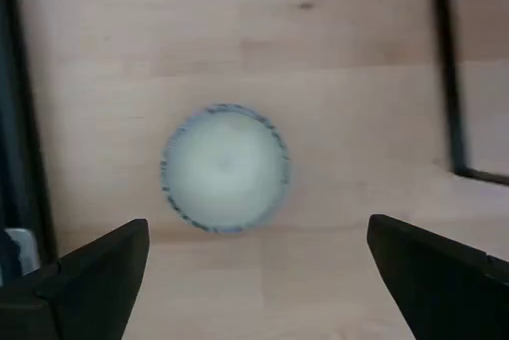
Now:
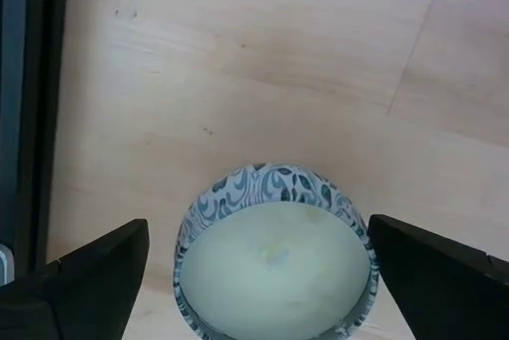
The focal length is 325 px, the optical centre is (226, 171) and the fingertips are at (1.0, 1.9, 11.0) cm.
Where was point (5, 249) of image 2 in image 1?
[29, 230]
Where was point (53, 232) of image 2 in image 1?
[59, 223]
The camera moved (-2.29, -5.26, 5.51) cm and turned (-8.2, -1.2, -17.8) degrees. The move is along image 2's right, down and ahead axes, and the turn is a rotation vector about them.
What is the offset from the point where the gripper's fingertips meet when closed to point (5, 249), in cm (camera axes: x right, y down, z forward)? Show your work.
Match in image 1: (29, 230)
Lens distortion: small
Corrected for the turn = (29, 230) rotated by (8.2, 1.2, 17.8) degrees = (37, 122)
Disparity in y = 122 - 249 = -127 px
Pixels from centre = 122 - 171 = -49 px
Depth = (focal length * move down - pixels from centre * move ahead) / disparity = (325 * (-5.26) - (-49) * 5.51) / (-127) = (-1709.5 - (-269.99)) / (-127) = -1439.51 / (-127) = 11.3 cm
Right of the camera = (x - centre x) * depth / focal length = (5 - 226) * 11.3 / 325 = -7.7 cm
Down from the camera = (y - centre y) * depth / focal length = (249 - 171) * 11.3 / 325 = 2.7 cm
From the fingertips = (right, down, depth) - fingertips = (-7.7, 2.7, 11.3) - (1.0, 1.9, 11.0) = (-8.7, 0.8, 0.3) cm
Between the fingers? no
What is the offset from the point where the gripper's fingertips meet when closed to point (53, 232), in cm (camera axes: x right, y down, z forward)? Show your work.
Match in image 1: (59, 223)
Lens distortion: small
Corrected for the turn = (59, 223) rotated by (8.2, 1.2, 17.8) degrees = (67, 125)
Disparity in y = 125 - 232 = -107 px
Pixels from centre = 125 - 171 = -46 px
Depth = (focal length * move down - pixels from centre * move ahead) / disparity = (325 * (-5.26) - (-46) * 5.51) / (-107) = (-1709.5 - (-253.46)) / (-107) = -1456.04 / (-107) = 13.6 cm
Right of the camera = (x - centre x) * depth / focal length = (53 - 226) * 13.6 / 325 = -7.2 cm
Down from the camera = (y - centre y) * depth / focal length = (232 - 171) * 13.6 / 325 = 2.6 cm
From the fingertips = (right, down, depth) - fingertips = (-7.2, 2.6, 13.6) - (1.0, 1.9, 11.0) = (-8.2, 0.7, 2.6) cm
Between the fingers? no
